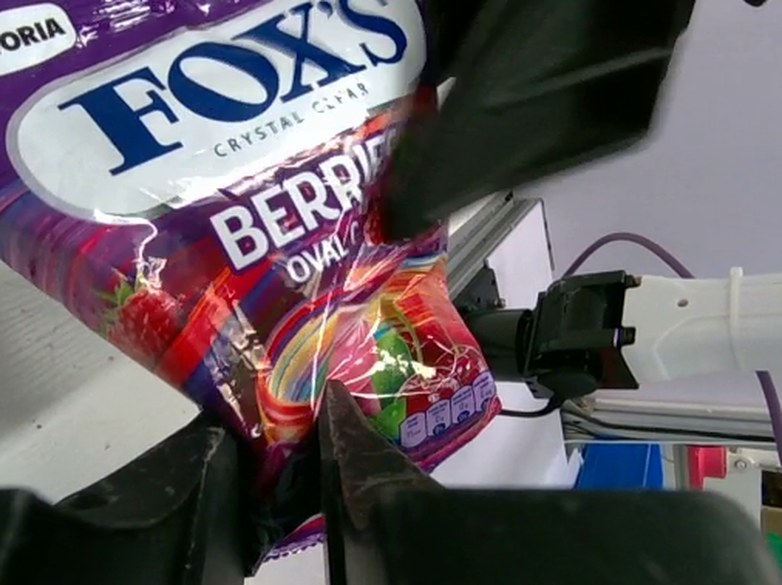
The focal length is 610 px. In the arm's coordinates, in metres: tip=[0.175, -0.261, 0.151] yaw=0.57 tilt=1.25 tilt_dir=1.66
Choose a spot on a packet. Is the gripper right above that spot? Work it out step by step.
Packet: pixel (229, 148)
Going straight down, the gripper lands at: (288, 391)
Error right in the image ~ -0.041 m
Error up in the image ~ 0.044 m
Image right, in the arm's axes = (cos(yaw), sin(yaw)) = (cos(0.57), sin(0.57)) = (0.842, 0.540)
Image up, in the arm's axes = (-sin(yaw), cos(yaw)) = (-0.540, 0.842)
Move = error right * image right + error up * image up = -0.041 * (0.842, 0.540) + 0.044 * (-0.540, 0.842) = (-0.058, 0.015) m
New position = tip + move = (0.175, -0.261) + (-0.058, 0.015) = (0.117, -0.246) m
Length of the move = sqrt((-0.058)**2 + 0.015**2) = 0.060 m
Lined up (within 0.02 m)? 0.060 >= 0.02, so no
